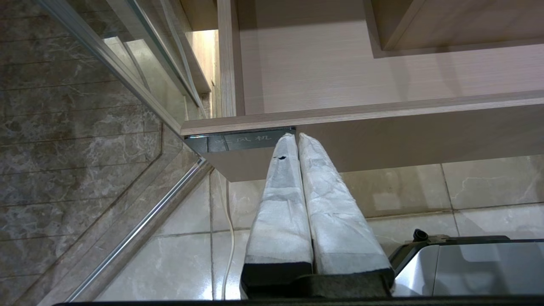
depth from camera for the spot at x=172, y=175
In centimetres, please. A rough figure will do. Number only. 63
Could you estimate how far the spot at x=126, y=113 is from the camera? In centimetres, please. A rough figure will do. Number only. 68
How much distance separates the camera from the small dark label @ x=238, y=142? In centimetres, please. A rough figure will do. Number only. 26
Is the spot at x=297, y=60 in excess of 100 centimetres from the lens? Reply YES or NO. NO.
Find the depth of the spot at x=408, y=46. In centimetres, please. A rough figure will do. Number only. 48
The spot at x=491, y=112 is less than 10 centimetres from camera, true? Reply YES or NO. NO.
